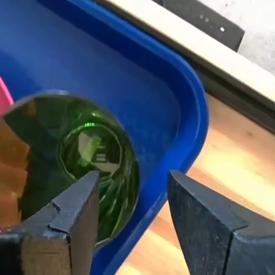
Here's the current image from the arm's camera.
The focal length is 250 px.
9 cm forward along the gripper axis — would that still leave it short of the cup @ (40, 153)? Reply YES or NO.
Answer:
NO
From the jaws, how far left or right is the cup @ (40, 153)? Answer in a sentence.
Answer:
The lateral shift required before the jaws line up with the cup @ (40, 153) is 0.053 m to the left.
